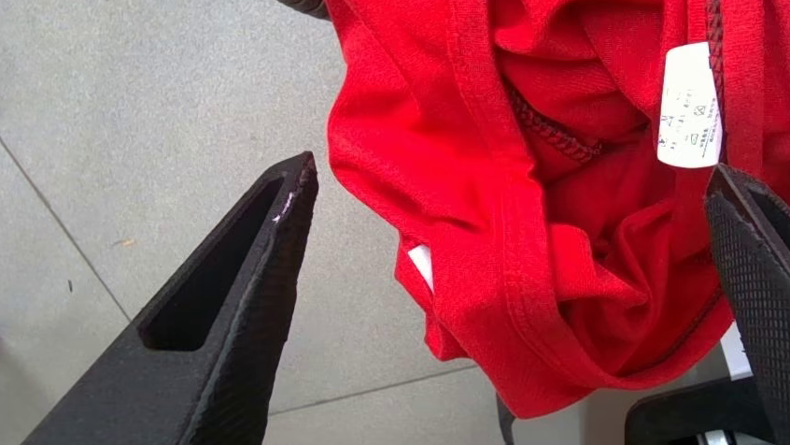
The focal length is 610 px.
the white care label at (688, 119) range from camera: 14 cm
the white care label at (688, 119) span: 3 cm
